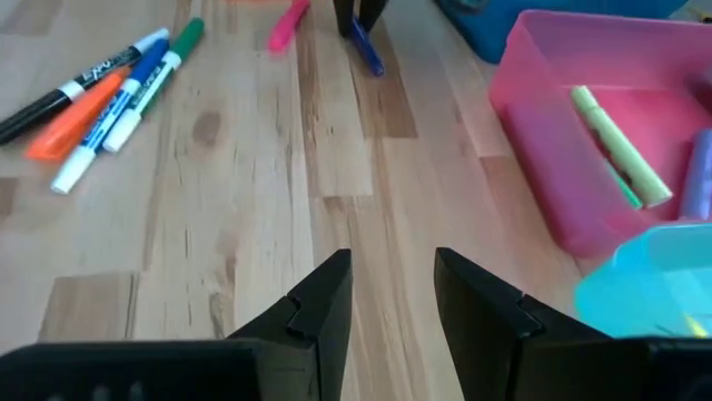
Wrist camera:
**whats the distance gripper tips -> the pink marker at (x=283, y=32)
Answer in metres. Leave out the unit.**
0.261

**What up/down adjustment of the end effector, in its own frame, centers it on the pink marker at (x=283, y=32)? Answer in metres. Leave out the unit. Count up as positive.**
0.081

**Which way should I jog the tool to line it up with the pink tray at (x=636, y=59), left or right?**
right

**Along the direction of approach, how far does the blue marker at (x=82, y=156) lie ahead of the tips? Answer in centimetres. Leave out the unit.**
11.1

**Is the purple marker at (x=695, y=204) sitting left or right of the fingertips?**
right

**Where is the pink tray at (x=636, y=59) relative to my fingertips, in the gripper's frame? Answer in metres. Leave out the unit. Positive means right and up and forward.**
[0.242, 0.061, 0.259]

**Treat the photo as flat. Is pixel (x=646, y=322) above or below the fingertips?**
below

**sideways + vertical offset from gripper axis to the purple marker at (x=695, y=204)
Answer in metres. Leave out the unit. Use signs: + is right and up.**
[0.239, -0.042]

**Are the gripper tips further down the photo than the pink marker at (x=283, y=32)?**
yes

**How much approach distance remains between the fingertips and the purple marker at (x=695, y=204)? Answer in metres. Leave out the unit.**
0.155

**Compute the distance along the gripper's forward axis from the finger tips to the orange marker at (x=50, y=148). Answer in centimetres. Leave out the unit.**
11.2

